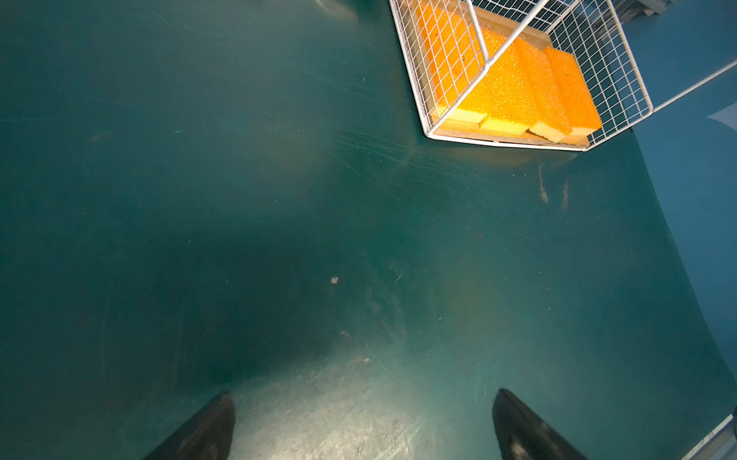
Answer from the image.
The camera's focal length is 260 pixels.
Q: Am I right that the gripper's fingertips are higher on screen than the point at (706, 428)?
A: yes
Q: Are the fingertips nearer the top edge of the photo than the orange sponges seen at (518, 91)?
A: no
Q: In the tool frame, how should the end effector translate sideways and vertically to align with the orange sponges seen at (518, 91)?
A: right 7.0 inches and up 4.2 inches
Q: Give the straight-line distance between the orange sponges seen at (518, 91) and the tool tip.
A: 13.4 inches
